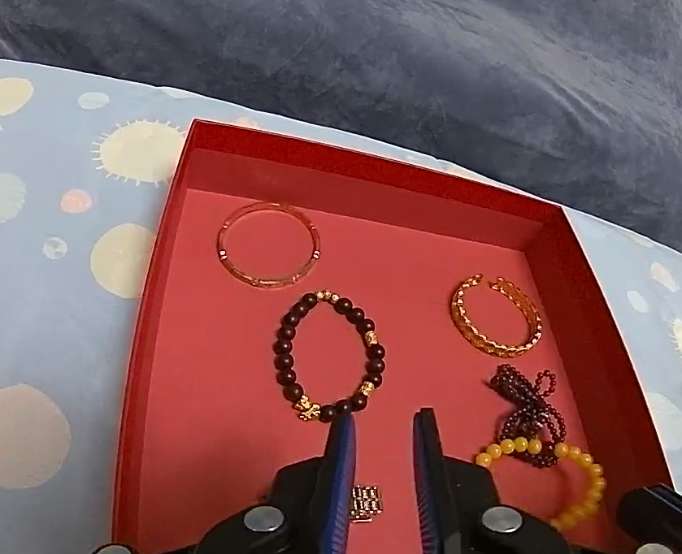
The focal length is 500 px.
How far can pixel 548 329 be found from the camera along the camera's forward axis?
0.300 metres

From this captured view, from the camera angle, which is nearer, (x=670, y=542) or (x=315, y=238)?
(x=670, y=542)

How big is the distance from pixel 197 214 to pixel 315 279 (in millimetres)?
76

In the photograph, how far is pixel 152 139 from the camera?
305 mm

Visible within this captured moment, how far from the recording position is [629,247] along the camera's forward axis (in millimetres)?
411

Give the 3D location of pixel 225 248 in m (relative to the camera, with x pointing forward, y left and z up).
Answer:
(0.263, 0.062, 0.015)

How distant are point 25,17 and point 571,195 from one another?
992 millimetres

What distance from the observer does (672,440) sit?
10.75 inches

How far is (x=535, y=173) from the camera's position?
81.9 centimetres

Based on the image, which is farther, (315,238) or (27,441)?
(315,238)

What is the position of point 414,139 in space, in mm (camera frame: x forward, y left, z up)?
(782, -117, 223)

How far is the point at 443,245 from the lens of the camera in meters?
0.319

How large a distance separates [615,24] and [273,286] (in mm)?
1127

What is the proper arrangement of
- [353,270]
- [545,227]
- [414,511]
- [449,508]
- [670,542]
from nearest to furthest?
[449,508] → [670,542] → [414,511] → [353,270] → [545,227]

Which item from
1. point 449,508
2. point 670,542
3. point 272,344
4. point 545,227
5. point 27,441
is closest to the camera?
point 449,508

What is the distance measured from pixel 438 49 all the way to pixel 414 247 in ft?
1.768

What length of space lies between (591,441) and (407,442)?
11.4 cm

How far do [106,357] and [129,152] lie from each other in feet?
0.476

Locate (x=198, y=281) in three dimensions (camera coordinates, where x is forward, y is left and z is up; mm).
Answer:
(246, 72, -2)

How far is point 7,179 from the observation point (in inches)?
9.72

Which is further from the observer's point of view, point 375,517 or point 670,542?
point 375,517

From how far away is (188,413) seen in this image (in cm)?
20.1

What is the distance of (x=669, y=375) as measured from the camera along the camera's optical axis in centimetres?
31.4
